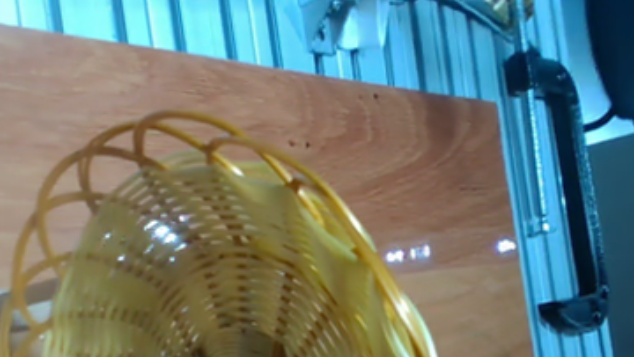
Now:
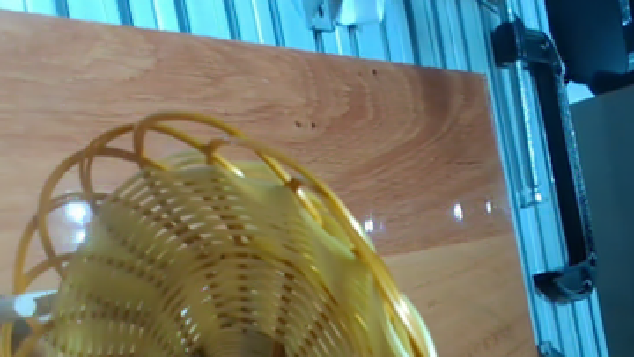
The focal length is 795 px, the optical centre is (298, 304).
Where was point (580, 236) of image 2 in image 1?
[591, 267]
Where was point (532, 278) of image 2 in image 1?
[537, 308]
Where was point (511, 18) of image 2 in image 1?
[525, 48]
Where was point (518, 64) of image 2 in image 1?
[530, 93]
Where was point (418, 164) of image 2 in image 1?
[418, 188]
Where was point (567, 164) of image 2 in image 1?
[580, 194]
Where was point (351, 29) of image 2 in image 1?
[353, 53]
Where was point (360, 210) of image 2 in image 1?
hidden
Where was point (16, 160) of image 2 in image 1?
[0, 165]
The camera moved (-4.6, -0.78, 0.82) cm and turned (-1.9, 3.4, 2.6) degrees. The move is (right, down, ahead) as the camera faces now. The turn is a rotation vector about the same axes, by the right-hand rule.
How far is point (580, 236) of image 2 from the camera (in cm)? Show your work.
Match in image 1: (591, 267)
Lens distortion: small
With the camera's turn undone = (591, 267) rotated by (1.9, -3.4, -2.6) degrees = (537, 230)
Disparity in x = 537 − 580 = -43 px
Pixels from centre = 537 − 298 = 239 px
Depth = (focal length × move right − pixels from centre × move ahead) ÷ disparity = (795 × (-4.6) − 239 × 0.82) ÷ (-43) = (-3657 − 195.98) ÷ (-43) = -3852.98 ÷ (-43) = 89.6 cm
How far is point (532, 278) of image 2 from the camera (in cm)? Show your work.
Match in image 1: (537, 308)
Lens distortion: small
With the camera's turn undone = (537, 308) rotated by (1.9, -3.4, -2.6) degrees = (486, 272)
Disparity in x = 486 − 532 = -46 px
Pixels from centre = 486 − 298 = 188 px
Depth = (focal length × move right − pixels from centre × move ahead) ÷ disparity = (795 × (-4.6) − 188 × 0.82) ÷ (-46) = (-3657 − 154.16) ÷ (-46) = -3811.16 ÷ (-46) = 82.9 cm
